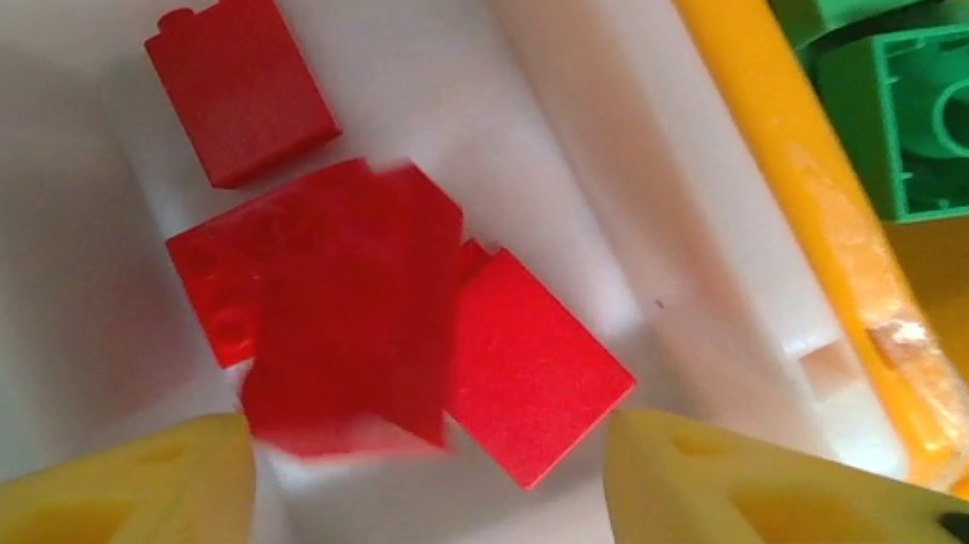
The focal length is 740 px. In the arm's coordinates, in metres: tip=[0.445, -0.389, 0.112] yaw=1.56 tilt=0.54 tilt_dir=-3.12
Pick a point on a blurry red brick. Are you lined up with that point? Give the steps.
Blurry red brick: at (344, 325)
Where the gripper would land: (434, 372)
Offset right in the picture ≈ -0.018 m
Offset up in the picture ≈ 0.009 m
Picture right, in the arm's axes = (cos(yaw), sin(yaw)) = (cos(1.56), sin(1.56)) = (0.011, 1.000)
Picture up, in the arm's axes = (-sin(yaw), cos(yaw)) = (-1.000, 0.011)
Move = offset right × picture right + offset up × picture up = -0.018 × (0.011, 1.000) + 0.009 × (-1.000, 0.011) = (-0.009, -0.018) m
Goal = tip + move = (0.445, -0.389) + (-0.009, -0.018) = (0.436, -0.407) m
Length of the move = √((-0.009)² + (-0.018)²) = 0.02012 m
Lined up (within 0.02 m)? 0.02012 ≥ 0.02, so no
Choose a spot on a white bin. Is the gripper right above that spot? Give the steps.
White bin: at (33, 194)
Where the gripper would land: (434, 372)
Offset right in the picture ≈ -0.076 m
Offset up in the picture ≈ 0.035 m
Picture right, in the arm's axes = (cos(yaw), sin(yaw)) = (cos(1.56), sin(1.56)) = (0.011, 1.000)
Picture up, in the arm's axes = (-sin(yaw), cos(yaw)) = (-1.000, 0.011)
Move = offset right × picture right + offset up × picture up = -0.076 × (0.011, 1.000) + 0.035 × (-1.000, 0.011) = (-0.036, -0.076) m
Goal = tip + move = (0.445, -0.389) + (-0.036, -0.076) = (0.409, -0.465) m
Length of the move = √((-0.036)² + (-0.076)²) = 0.084 m
Lined up (within 0.02 m)? 0.084 ≥ 0.02, so no
